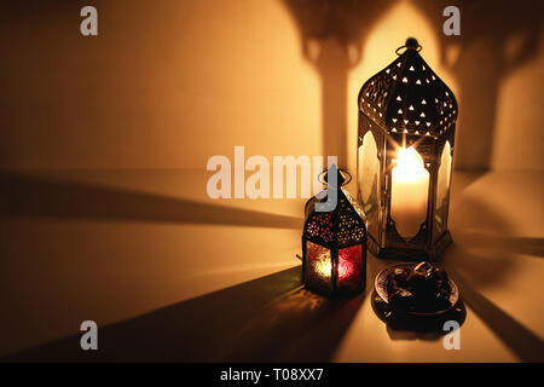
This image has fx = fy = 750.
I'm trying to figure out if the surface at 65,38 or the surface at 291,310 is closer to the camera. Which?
The surface at 291,310

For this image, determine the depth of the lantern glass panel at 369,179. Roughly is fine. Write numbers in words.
One hundred five centimetres

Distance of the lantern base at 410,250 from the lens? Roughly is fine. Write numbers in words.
One hundred three centimetres

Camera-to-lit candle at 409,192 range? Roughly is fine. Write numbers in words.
One hundred centimetres

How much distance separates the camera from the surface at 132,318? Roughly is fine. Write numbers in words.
Ninety-two centimetres

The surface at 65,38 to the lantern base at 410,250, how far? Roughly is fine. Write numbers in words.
Seventy centimetres

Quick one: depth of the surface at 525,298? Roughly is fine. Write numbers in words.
Ninety-five centimetres

